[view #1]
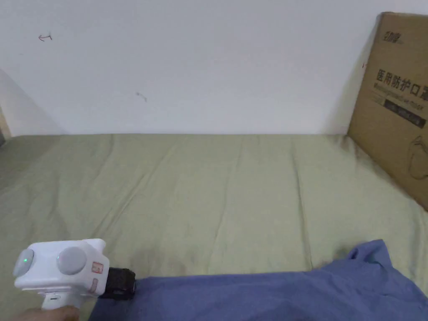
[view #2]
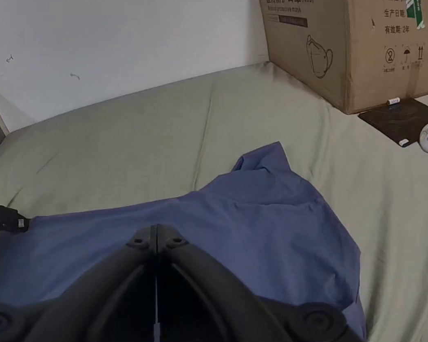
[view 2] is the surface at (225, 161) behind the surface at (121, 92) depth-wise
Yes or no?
no
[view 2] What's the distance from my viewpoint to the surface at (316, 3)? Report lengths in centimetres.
around 49.0 cm
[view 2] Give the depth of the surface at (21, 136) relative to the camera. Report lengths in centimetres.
around 85.7 cm
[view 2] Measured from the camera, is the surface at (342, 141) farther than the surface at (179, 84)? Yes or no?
no
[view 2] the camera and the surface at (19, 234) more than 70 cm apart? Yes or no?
no
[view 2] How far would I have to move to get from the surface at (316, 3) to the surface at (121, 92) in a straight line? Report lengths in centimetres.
around 90.6 cm
